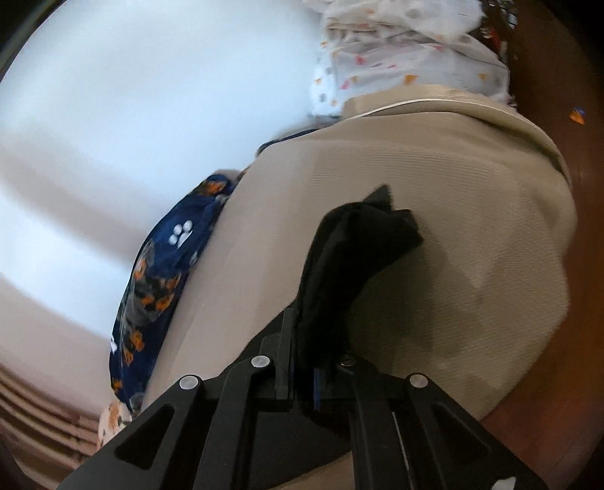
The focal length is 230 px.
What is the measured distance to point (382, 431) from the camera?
0.152 ft

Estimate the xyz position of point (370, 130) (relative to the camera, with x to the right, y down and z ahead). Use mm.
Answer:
(104, -184, 298)

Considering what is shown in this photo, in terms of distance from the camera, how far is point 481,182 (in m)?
0.146

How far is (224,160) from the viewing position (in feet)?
2.006

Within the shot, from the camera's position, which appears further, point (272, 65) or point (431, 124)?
point (272, 65)

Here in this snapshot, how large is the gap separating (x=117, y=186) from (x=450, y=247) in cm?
74.5

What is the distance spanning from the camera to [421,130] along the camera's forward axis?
23.3 cm

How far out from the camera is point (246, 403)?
2.30 inches

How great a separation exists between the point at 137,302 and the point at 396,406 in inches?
25.58

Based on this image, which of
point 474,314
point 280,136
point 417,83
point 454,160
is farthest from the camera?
point 280,136

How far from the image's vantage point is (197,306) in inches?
17.69

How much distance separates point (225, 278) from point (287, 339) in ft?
1.090

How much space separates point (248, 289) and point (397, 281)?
0.222 meters

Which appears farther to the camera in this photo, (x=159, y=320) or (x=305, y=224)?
(x=159, y=320)

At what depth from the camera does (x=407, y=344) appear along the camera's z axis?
147 mm

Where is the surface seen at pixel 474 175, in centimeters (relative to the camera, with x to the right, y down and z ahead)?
(15.3, -7.0, 15.3)

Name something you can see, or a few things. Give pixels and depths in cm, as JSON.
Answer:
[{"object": "bed", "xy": [471, 211], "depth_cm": 14.7}]

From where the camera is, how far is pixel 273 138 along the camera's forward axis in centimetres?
64.6
